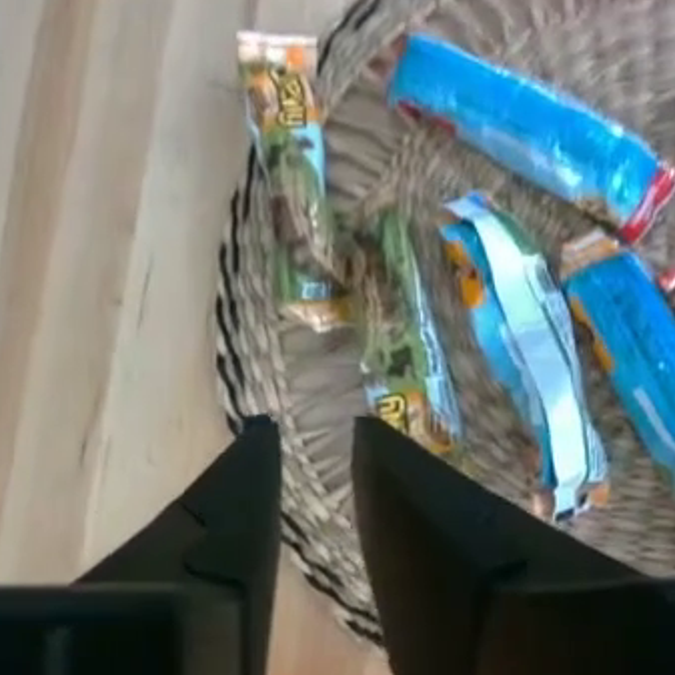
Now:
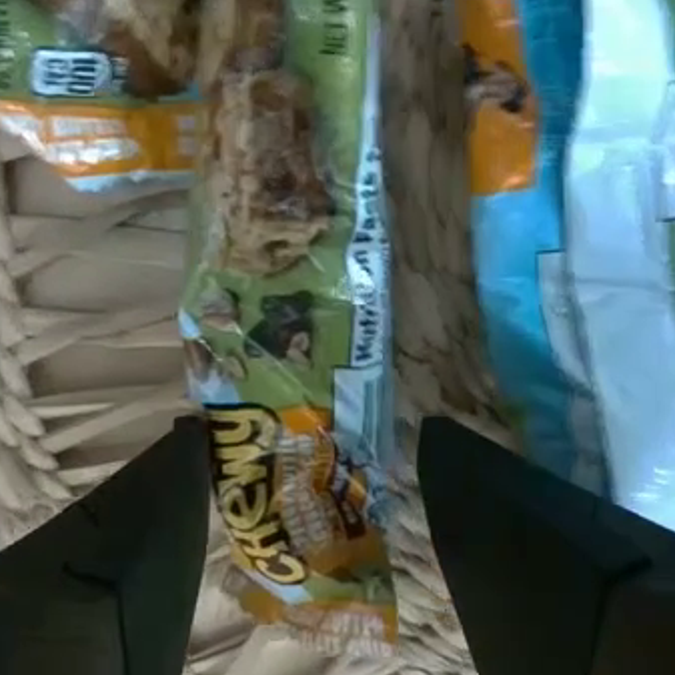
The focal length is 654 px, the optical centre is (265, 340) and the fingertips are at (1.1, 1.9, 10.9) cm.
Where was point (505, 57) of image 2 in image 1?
[463, 260]
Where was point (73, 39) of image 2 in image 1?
[314, 278]
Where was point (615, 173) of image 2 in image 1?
[514, 289]
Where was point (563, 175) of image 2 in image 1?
[496, 294]
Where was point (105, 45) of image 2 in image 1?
[324, 279]
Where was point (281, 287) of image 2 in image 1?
[398, 347]
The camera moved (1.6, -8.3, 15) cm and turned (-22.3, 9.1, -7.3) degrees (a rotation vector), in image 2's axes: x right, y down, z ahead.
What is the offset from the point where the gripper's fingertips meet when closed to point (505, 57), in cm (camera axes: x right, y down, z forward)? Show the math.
In image 1: (463, 260)
Lens distortion: small
With the camera's turn undone = (463, 260) rotated by (22.3, -9.1, 7.3) degrees = (397, 6)
Shift in x = 397 - 505 = -108 px
Pixels from centre = 397 - 265 = 132 px
Depth = (focal length * move right - pixels from centre * move ahead) / shift = (654 * 1.6 - 132 * 15) / (-108) = (1046.4 - 1980) / (-108) = -933.6 / (-108) = 8.6 cm
Right of the camera = (x - centre x) * depth / focal length = (505 - 265) * 8.6 / 654 = 3.2 cm
Down from the camera = (y - centre y) * depth / focal length = (57 - 340) * 8.6 / 654 = -3.7 cm
Offset = (right, down, depth) - fingertips = (3.2, -3.7, 8.6) - (1.1, 1.9, 10.9) = (2.1, -5.6, -2.3) cm
Is that point where the fingertips would close? no
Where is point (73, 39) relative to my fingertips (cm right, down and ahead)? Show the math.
In image 1: (314, 278)
Lens distortion: small
With the camera's turn undone = (314, 278) rotated by (22.3, -9.1, 7.3) degrees = (235, -2)
Shift in x = 235 - 73 = 162 px
Pixels from centre = 235 - 265 = -30 px
Depth = (focal length * move right - pixels from centre * move ahead) / shift = (654 * 1.6 - (-30) * 15) / 162 = (1046.4 - (-450)) / 162 = 1496.4 / 162 = 9.2 cm
Right of the camera = (x - centre x) * depth / focal length = (73 - 265) * 9.2 / 654 = -2.7 cm
Down from the camera = (y - centre y) * depth / focal length = (39 - 340) * 9.2 / 654 = -4.2 cm
Offset = (right, down, depth) - fingertips = (-2.7, -4.2, 9.2) - (1.1, 1.9, 10.9) = (-3.8, -6.1, -1.7) cm
Is that point where the fingertips would close? no
